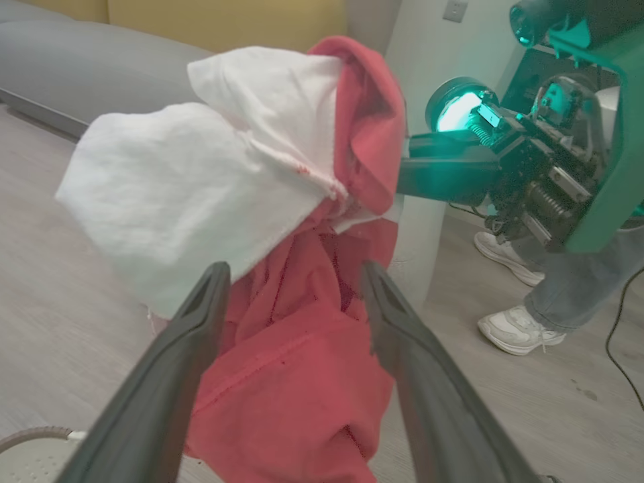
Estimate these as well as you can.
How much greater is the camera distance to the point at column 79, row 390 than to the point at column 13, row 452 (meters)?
Approx. 0.203 m

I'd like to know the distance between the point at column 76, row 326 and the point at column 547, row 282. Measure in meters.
Approx. 1.046 m

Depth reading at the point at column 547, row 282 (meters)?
Approx. 0.809 m

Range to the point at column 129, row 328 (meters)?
Approx. 0.641 m

